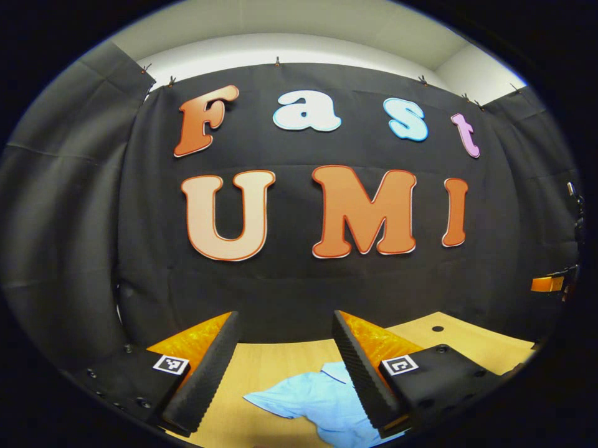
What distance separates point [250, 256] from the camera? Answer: 0.617 m
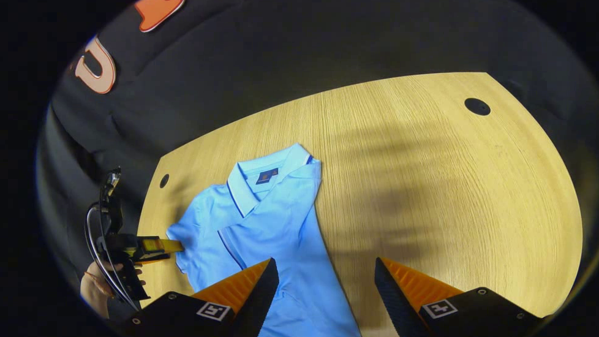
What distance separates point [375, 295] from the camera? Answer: 0.164 m
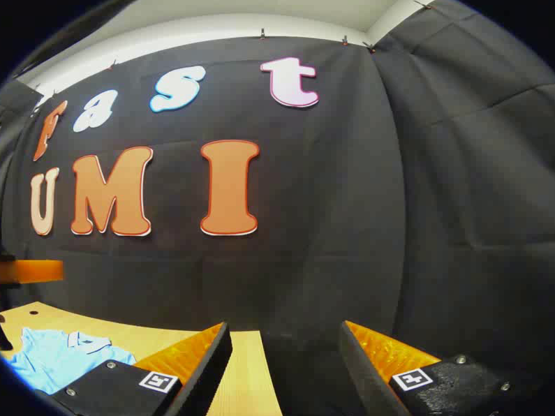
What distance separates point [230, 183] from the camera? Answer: 0.625 m
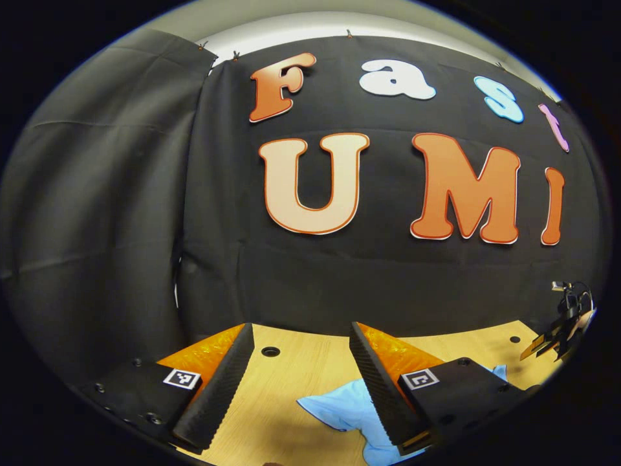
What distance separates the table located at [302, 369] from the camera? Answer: 0.451 m
